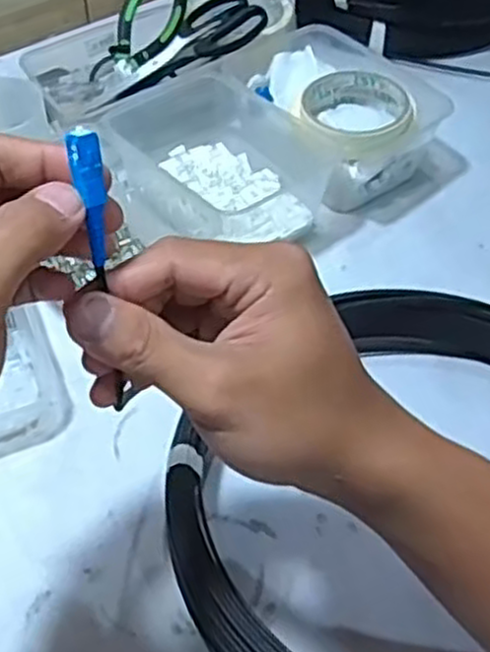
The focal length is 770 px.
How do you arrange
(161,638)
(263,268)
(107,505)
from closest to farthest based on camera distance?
(263,268)
(161,638)
(107,505)

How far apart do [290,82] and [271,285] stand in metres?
0.43

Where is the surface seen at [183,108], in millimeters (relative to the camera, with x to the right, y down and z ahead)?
(-55, -195, 677)

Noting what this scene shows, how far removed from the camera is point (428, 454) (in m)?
0.29

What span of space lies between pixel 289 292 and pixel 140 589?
0.23m

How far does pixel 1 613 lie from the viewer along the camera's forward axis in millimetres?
421

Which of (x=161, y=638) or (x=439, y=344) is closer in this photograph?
(x=161, y=638)

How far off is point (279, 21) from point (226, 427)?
55.7 centimetres

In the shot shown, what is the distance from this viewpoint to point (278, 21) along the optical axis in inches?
28.33

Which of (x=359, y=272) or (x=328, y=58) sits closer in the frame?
(x=359, y=272)

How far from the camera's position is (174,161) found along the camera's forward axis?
0.65 meters

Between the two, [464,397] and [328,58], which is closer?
[464,397]

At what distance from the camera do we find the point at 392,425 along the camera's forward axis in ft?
0.95

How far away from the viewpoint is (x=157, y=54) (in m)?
0.69

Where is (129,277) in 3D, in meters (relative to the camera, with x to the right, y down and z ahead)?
(-0.042, -0.018, 0.280)

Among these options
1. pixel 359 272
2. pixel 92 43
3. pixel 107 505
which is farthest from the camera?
pixel 92 43

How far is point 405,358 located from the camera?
0.54m

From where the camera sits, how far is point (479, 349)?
519 mm

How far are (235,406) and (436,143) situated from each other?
0.49 meters

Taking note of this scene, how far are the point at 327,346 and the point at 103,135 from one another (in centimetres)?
37.6

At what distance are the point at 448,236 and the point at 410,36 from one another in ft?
0.85

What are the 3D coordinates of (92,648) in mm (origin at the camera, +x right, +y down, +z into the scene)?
(-80, 168, 412)

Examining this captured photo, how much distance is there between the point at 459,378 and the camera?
0.53 m
